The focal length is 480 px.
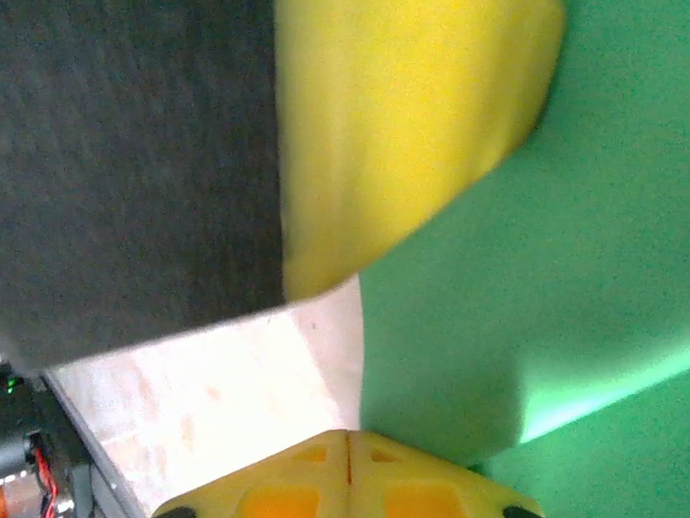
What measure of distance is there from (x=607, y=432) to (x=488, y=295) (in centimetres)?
2.4

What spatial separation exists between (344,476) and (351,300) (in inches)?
1.28

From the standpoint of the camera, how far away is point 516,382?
2.61 inches

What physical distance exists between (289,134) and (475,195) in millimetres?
36

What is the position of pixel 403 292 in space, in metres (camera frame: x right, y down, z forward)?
(0.009, 0.005, 0.078)

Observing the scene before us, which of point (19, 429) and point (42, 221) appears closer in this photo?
point (42, 221)

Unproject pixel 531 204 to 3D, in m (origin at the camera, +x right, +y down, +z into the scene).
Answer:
(0.024, -0.007, 0.063)

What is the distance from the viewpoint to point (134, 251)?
1.74 inches

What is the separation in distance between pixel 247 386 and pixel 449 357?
0.07m

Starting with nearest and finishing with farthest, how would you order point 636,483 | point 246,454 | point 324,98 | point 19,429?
1. point 324,98
2. point 636,483
3. point 246,454
4. point 19,429

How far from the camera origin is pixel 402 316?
3.10 inches

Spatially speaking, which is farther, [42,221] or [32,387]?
[32,387]

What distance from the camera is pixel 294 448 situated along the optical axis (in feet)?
0.27

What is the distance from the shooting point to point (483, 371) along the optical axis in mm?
69

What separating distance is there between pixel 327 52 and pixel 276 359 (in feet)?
0.29

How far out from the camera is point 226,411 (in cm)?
13.6

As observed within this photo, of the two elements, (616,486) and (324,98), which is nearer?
(324,98)

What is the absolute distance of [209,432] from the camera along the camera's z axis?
0.15 meters

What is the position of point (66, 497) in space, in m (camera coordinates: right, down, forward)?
(-0.167, 0.144, 0.282)

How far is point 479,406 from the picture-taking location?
0.233ft

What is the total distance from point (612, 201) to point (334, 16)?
41 mm

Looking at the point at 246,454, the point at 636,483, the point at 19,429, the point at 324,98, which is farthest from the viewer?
the point at 19,429

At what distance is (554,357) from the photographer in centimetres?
6.2
